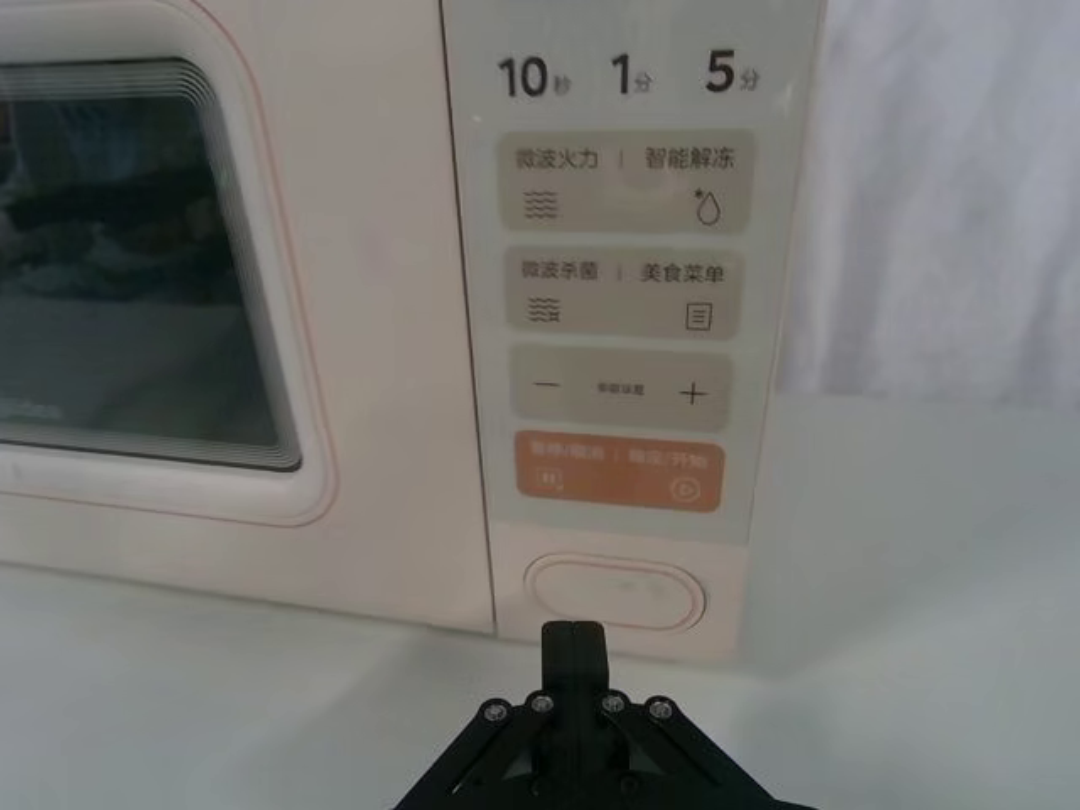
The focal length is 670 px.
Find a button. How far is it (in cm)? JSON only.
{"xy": [631, 594], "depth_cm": 21.0}
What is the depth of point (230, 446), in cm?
22.4
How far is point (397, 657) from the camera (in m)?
0.24
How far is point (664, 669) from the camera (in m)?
0.23
